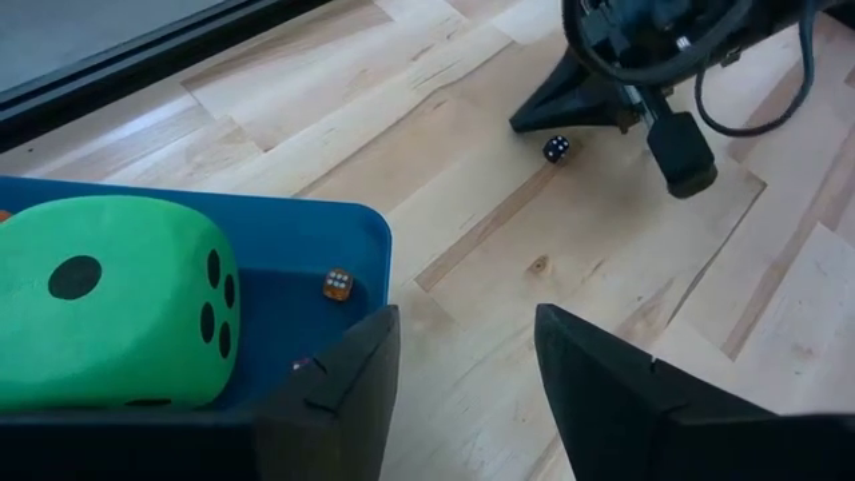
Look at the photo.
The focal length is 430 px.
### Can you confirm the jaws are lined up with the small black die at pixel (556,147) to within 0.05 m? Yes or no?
No

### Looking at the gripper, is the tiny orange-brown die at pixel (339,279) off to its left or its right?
Left

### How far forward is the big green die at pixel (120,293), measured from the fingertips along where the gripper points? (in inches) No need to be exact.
2 in

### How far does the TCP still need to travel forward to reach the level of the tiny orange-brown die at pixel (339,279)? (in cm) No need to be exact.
12 cm

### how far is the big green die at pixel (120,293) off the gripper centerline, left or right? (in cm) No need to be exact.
12 cm left

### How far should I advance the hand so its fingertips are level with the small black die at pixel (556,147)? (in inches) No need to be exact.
9 in

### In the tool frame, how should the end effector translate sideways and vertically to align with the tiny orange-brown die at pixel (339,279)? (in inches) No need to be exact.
2 in left, 2 in down

